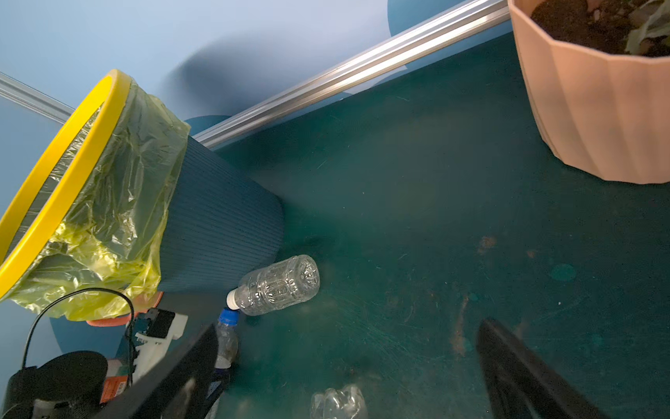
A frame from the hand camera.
the point at column 577, row 284 observed depth: 10 in
the point at column 251, row 121 camera depth: 21 in
the point at column 445, row 367 distance to camera: 11 in
the point at column 470, row 78 z-depth: 15 in
viewer distance to the point at column 529, row 261: 11 in
spatial distance the point at column 577, row 284 to the point at column 234, row 225: 16 in
less depth (the point at column 31, row 377 vs the point at column 234, row 225): The point at column 31, row 377
